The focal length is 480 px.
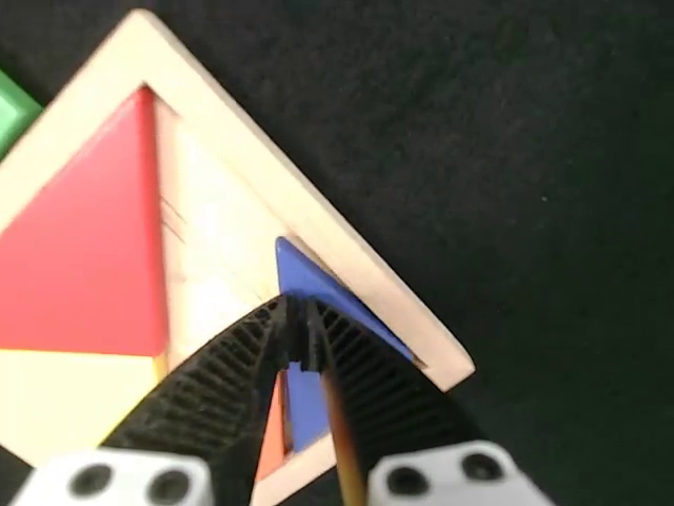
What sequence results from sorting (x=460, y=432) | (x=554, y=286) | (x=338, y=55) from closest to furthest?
(x=460, y=432) → (x=338, y=55) → (x=554, y=286)

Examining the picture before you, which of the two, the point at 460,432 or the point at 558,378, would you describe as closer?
the point at 460,432

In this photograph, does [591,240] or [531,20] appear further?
[591,240]

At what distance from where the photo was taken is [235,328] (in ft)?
0.374

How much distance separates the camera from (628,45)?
106 millimetres

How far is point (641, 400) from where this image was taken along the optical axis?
0.477ft

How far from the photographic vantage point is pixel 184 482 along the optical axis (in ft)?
0.246

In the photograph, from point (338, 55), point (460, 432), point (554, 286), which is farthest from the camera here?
point (554, 286)

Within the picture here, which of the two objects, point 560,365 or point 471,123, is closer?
point 471,123

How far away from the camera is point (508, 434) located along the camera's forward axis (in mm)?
150

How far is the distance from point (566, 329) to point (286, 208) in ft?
0.280

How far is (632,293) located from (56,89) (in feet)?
0.506

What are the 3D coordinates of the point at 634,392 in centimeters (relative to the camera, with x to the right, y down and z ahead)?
(9.1, 4.4, 14.4)

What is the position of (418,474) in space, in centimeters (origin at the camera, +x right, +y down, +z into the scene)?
(1.4, 3.6, 7.6)

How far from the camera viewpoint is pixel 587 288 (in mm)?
130

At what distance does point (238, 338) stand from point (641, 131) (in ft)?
0.350

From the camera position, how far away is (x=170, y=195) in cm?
12.0

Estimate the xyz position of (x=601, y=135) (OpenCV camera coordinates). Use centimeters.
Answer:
(6.4, -2.6, 11.4)

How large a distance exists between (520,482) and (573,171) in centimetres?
7.6

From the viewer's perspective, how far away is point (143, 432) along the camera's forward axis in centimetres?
8.5

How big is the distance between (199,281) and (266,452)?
0.059m

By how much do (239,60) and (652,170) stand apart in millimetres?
102

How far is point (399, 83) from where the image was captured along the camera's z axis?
4.31 inches
